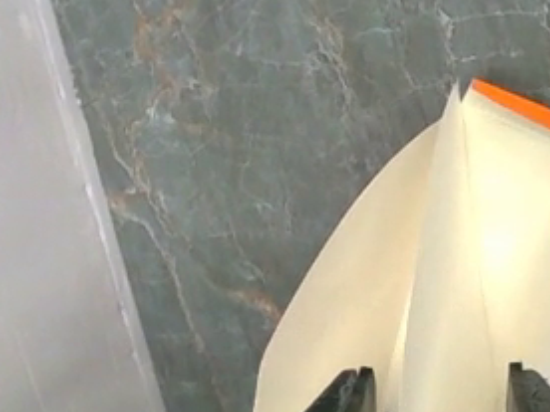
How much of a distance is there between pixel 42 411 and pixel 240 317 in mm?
88

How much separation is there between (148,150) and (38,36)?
0.06 metres

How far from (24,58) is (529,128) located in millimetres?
199

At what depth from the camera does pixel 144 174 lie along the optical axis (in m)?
0.35

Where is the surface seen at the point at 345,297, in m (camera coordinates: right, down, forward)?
(0.017, 0.022, 0.206)

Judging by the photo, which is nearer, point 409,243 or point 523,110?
point 409,243

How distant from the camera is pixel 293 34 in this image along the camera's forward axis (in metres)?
0.28

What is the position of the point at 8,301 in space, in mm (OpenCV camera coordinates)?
(-97, 37, 348)

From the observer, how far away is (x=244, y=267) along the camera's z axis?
1.100ft

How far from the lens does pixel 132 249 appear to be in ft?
1.22

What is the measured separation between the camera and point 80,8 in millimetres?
338

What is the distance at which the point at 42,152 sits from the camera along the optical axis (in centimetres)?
35.7

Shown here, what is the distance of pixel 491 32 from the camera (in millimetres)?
242

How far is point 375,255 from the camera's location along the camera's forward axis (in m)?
0.21

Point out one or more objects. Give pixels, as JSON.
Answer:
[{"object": "coffee filter", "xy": [489, 259]}]

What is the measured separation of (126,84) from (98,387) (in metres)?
0.13
